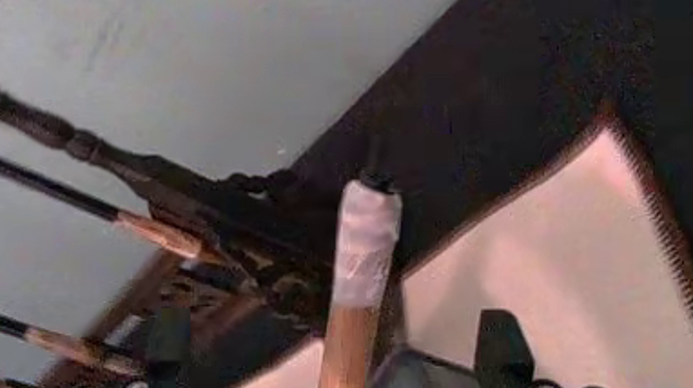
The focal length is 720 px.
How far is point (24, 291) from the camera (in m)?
0.659
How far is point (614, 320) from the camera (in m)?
0.232
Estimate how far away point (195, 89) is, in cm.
48.0
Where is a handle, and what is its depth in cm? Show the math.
Pixel: (347, 367)
Opposite edges: (326, 324), (377, 331)
Apparent size = sqrt((377 - 326)^2 + (331 - 324)^2) = 51 px
Real size: about 1.3 cm
Distance from the camera = focal length * real size / apparent size = 720 * 1.3 / 51 = 18.4 cm
